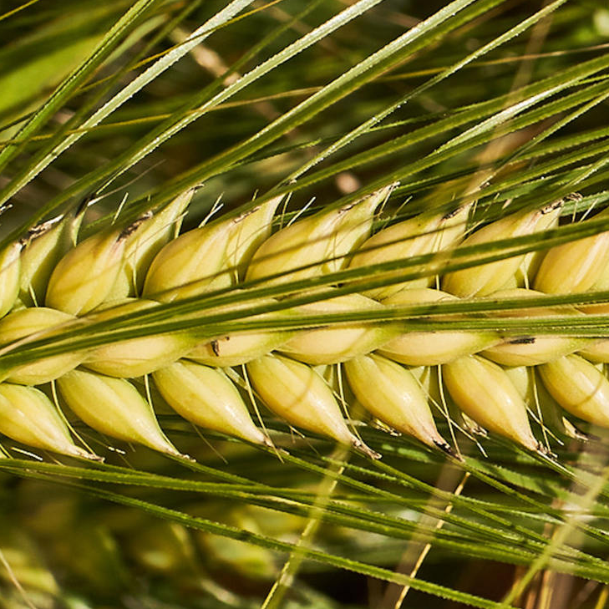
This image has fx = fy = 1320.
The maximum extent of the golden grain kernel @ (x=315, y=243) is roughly 1.1 cm.
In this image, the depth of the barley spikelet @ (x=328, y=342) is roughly 8.3 cm.
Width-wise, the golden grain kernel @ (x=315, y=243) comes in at 0.4 cm.
